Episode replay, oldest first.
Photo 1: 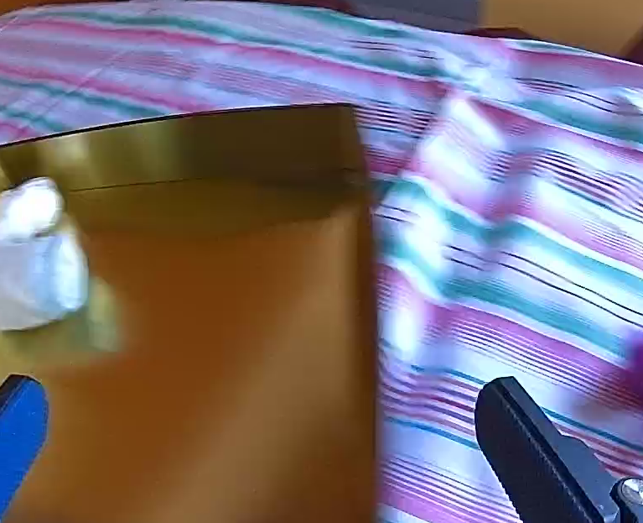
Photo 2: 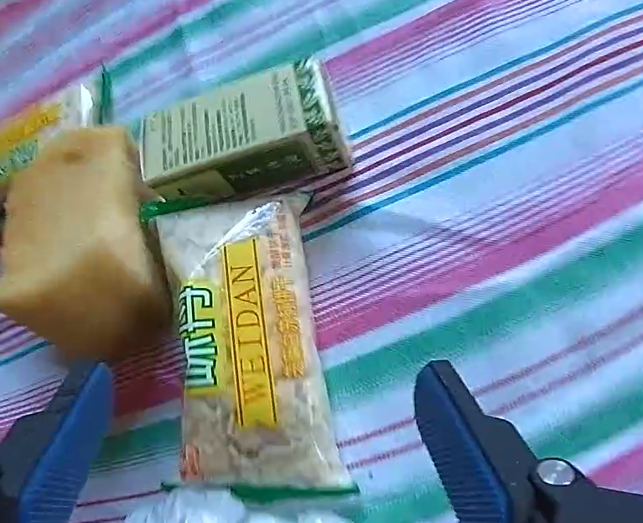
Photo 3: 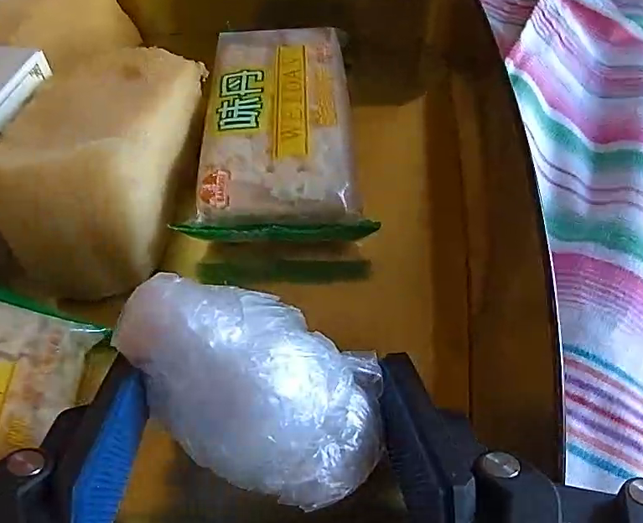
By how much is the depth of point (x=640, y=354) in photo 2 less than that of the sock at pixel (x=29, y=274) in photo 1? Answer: 108 millimetres
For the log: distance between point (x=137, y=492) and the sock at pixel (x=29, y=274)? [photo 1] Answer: 128 millimetres
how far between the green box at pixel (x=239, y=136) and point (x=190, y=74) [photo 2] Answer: 79 millimetres
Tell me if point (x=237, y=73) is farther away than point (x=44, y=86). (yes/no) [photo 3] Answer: Yes
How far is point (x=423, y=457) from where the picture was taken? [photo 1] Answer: 216 millimetres
